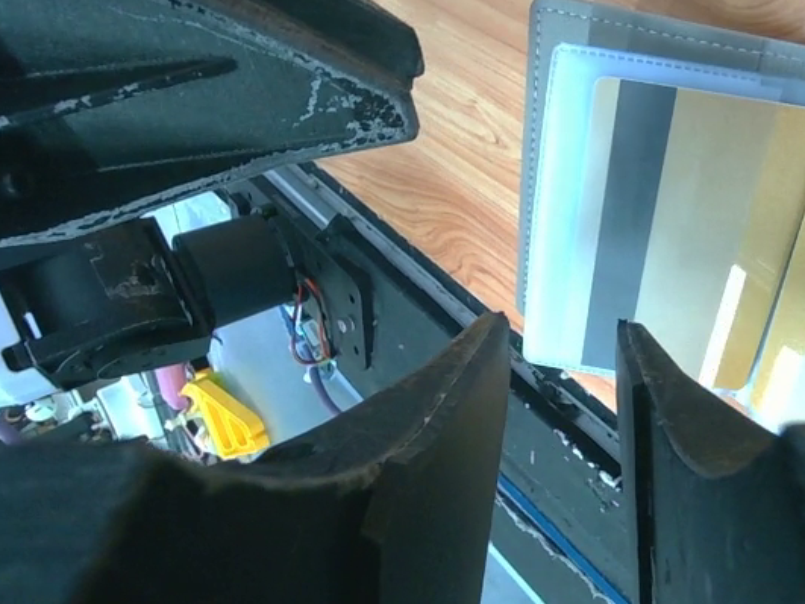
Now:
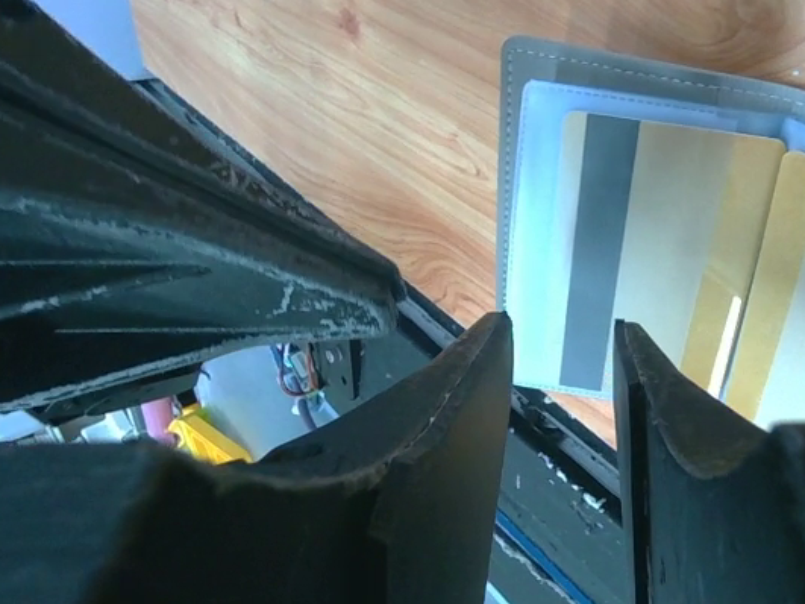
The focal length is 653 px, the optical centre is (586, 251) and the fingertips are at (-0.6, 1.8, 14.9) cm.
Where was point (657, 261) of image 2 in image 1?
[688, 239]
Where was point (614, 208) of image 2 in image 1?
[645, 181]
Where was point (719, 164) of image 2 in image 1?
[759, 136]
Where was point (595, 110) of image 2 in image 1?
[628, 75]
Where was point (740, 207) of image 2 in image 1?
[780, 182]
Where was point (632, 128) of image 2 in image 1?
[668, 95]
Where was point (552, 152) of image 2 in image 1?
[581, 120]
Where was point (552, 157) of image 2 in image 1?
[581, 125]
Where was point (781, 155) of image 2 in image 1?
out of view
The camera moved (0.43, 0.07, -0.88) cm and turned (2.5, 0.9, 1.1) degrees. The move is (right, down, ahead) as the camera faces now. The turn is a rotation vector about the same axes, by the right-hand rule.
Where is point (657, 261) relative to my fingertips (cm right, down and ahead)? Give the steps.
In image 1: (688, 239)
Lens distortion: small
With the camera's turn undone = (688, 239) rotated by (-2.5, -0.9, -1.1) degrees = (678, 266)
Parallax in x = 678 − 657 = 21 px
Pixels from centre = 678 − 586 = 92 px
Depth = (focal length × move right − pixels from centre × move ahead) ÷ parallax = (653 × 0.43 − 92 × (-0.88)) ÷ 21 = (280.79 − (-80.96)) ÷ 21 = 361.75 ÷ 21 = 17.2 cm
Right of the camera = (x − centre x) × depth ÷ focal length = (657 − 586) × 17.2 ÷ 653 = 1.9 cm
Down from the camera = (y − centre y) × depth ÷ focal length = (261 − 251) × 17.2 ÷ 653 = 0.3 cm
Offset = (right, down, depth) − fingertips = (1.9, 0.3, 17.2) − (-0.6, 1.8, 14.9) = (2.5, -1.5, 2.3) cm
Between the fingers? no
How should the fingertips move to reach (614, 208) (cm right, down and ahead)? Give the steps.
In image 1: (645, 181)
Lens distortion: small
With the camera's turn undone = (645, 181) rotated by (-2.5, -0.9, -1.1) degrees = (633, 209)
Parallax in x = 633 − 614 = 19 px
Pixels from centre = 633 − 586 = 47 px
Depth = (focal length × move right − pixels from centre × move ahead) ÷ parallax = (653 × 0.43 − 47 × (-0.88)) ÷ 19 = (280.79 − (-41.36)) ÷ 19 = 322.15 ÷ 19 = 17.0 cm
Right of the camera = (x − centre x) × depth ÷ focal length = (614 − 586) × 17.0 ÷ 653 = 0.7 cm
Down from the camera = (y − centre y) × depth ÷ focal length = (208 − 251) × 17.0 ÷ 653 = -1.1 cm
Offset = (right, down, depth) − fingertips = (0.7, -1.1, 17.0) − (-0.6, 1.8, 14.9) = (1.3, -2.9, 2.1) cm
Between the fingers? no
